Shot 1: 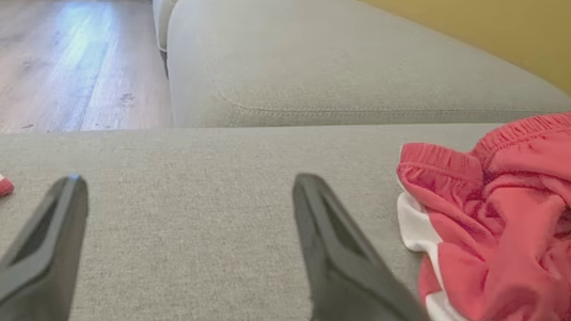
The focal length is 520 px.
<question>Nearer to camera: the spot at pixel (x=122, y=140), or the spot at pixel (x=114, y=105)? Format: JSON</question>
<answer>{"estimate": "spot at pixel (x=122, y=140)"}</answer>
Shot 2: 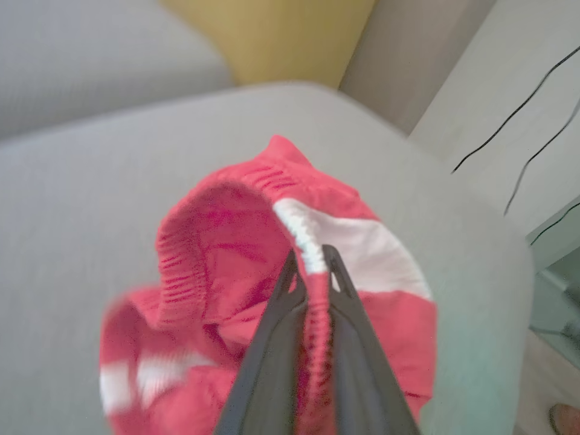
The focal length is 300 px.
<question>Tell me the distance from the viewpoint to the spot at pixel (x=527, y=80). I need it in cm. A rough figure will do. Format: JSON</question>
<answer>{"estimate_cm": 71}</answer>
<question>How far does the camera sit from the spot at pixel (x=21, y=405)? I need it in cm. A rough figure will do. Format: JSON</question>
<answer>{"estimate_cm": 14}</answer>
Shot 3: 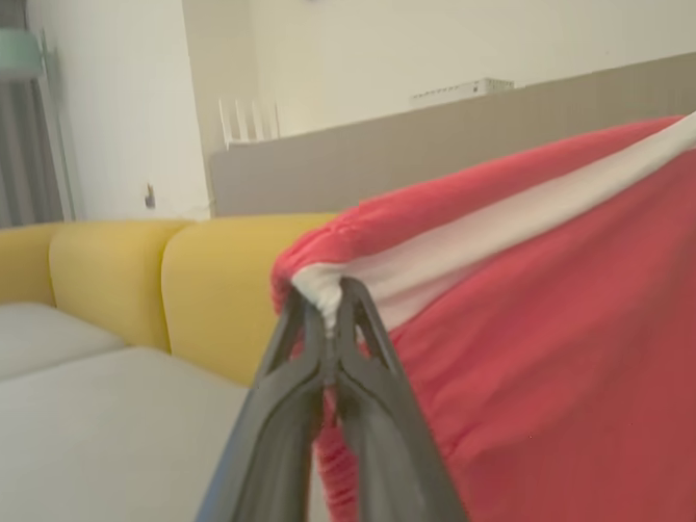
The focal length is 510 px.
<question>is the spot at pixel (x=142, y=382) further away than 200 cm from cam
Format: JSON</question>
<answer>{"estimate": false}</answer>
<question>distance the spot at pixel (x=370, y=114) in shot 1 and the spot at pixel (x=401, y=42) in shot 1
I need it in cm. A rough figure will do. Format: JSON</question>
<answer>{"estimate_cm": 29}</answer>
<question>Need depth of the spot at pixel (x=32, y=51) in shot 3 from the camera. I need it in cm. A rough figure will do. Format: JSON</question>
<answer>{"estimate_cm": 252}</answer>
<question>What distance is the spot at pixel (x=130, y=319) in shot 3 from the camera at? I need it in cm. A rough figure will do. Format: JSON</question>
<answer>{"estimate_cm": 160}</answer>
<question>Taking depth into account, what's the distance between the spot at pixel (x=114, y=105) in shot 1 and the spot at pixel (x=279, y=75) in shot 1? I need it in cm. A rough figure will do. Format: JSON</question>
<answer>{"estimate_cm": 100}</answer>
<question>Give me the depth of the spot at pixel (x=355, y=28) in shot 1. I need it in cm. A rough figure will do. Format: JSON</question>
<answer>{"estimate_cm": 103}</answer>
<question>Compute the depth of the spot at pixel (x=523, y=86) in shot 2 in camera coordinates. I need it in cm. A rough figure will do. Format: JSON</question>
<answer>{"estimate_cm": 72}</answer>
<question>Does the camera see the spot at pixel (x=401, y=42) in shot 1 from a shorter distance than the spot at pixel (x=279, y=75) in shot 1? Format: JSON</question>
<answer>{"estimate": false}</answer>
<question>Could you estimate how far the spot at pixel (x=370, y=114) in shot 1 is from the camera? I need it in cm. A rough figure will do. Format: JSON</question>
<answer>{"estimate_cm": 72}</answer>
